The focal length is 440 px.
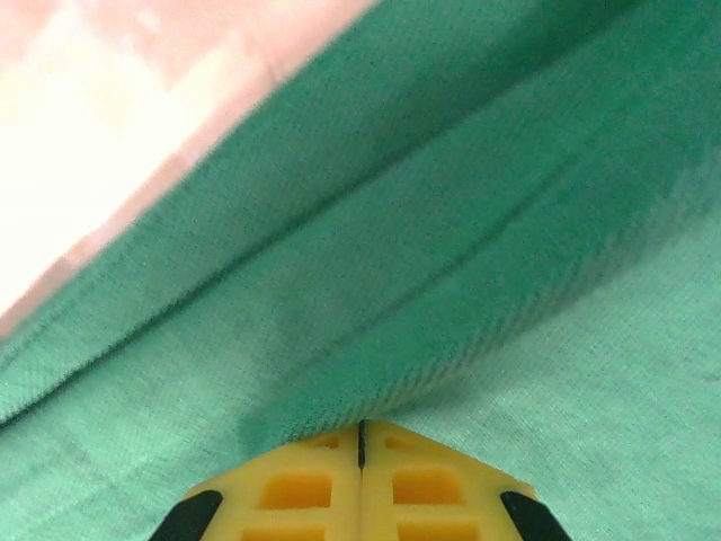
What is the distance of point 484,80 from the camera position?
0.077 metres

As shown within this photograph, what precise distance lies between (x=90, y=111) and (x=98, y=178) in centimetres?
1.4

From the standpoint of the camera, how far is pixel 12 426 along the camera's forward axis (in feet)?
0.362

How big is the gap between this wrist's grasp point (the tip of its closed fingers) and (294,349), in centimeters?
2.4

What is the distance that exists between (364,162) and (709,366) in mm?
81

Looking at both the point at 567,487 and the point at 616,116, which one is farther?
the point at 567,487

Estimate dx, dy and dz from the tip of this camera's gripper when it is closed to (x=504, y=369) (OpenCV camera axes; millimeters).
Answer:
(30, -15, 2)

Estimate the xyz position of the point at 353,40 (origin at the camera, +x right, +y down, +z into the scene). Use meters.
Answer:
(-0.001, -0.041, 0.077)

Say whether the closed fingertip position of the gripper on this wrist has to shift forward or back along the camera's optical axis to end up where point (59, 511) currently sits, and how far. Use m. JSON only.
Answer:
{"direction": "forward", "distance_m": 0.023}

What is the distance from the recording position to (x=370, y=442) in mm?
80

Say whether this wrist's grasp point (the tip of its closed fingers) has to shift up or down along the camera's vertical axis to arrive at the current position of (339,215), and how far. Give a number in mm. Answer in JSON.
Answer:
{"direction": "up", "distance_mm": 47}

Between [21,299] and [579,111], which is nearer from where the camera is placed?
[579,111]

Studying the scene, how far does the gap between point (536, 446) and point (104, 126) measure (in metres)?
0.116

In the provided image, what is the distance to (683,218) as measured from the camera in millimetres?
80

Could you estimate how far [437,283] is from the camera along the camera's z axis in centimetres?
8.8

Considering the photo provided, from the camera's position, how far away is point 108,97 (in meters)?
0.089

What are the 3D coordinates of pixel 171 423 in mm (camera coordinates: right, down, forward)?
(-43, 34, 101)

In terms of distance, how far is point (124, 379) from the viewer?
0.101m

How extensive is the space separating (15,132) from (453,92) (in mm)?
91

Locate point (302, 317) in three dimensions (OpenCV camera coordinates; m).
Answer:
(-0.012, 0.009, 0.093)

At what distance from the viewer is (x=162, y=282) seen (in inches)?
3.66

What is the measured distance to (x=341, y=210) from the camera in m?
0.086

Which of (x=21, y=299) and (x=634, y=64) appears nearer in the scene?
(x=634, y=64)

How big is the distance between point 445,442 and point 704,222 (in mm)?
68

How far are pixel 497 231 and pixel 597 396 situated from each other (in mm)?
43
